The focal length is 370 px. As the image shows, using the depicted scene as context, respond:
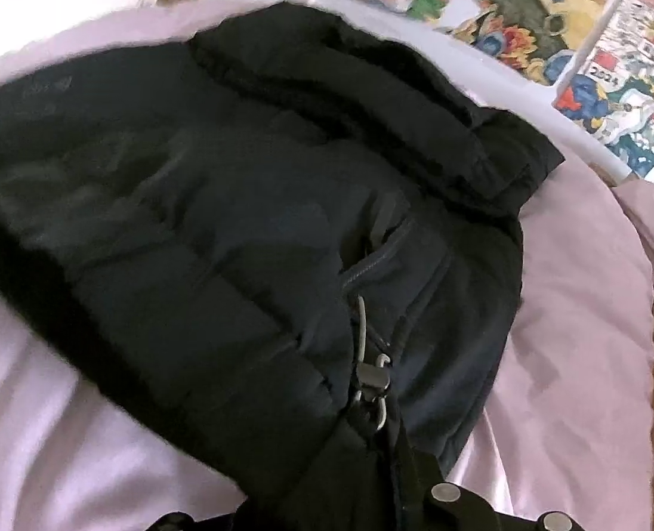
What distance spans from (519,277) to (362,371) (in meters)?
0.223

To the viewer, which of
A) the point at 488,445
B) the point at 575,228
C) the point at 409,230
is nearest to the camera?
the point at 488,445

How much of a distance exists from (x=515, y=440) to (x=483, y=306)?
0.082 m

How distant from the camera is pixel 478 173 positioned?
35.6 centimetres

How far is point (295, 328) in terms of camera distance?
11.8 cm

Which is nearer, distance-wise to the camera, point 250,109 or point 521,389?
point 521,389

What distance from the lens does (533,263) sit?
0.321 metres

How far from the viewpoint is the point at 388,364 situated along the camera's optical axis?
13.7 centimetres

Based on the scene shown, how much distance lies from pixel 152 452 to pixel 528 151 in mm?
493

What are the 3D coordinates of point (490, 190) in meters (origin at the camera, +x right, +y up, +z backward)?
(0.161, 0.081, -0.340)

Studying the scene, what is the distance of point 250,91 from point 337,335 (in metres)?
0.359

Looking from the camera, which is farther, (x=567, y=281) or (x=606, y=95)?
(x=606, y=95)

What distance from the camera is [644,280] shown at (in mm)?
303

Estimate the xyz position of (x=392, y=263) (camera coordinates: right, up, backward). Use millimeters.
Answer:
(31, 1, -173)

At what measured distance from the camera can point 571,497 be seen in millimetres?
146

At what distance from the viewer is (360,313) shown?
0.467 ft

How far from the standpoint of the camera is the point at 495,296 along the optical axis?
0.220 m

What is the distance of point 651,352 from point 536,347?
0.558ft

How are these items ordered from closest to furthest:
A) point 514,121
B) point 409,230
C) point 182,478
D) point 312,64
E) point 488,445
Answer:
point 182,478 → point 488,445 → point 409,230 → point 312,64 → point 514,121

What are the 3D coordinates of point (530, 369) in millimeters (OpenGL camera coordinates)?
(145, -70, -225)

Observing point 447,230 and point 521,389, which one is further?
point 447,230

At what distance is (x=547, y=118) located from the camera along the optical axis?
0.612 meters

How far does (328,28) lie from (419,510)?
0.611 metres
